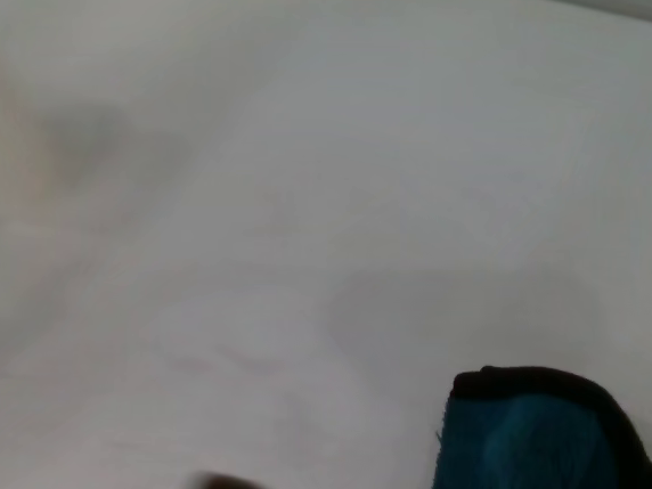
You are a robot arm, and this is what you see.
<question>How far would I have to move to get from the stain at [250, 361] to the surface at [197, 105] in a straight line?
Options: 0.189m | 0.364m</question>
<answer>0.189m</answer>
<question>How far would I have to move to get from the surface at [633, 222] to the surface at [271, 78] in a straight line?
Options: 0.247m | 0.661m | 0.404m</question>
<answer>0.247m</answer>
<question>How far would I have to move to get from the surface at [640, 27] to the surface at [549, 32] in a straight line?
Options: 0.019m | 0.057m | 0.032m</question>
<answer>0.057m</answer>
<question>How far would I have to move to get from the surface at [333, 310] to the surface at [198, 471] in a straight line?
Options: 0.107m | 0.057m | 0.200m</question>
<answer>0.107m</answer>
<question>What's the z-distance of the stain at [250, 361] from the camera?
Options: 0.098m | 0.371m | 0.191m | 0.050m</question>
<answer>0.371m</answer>
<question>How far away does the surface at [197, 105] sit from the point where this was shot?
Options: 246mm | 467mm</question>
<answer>467mm</answer>
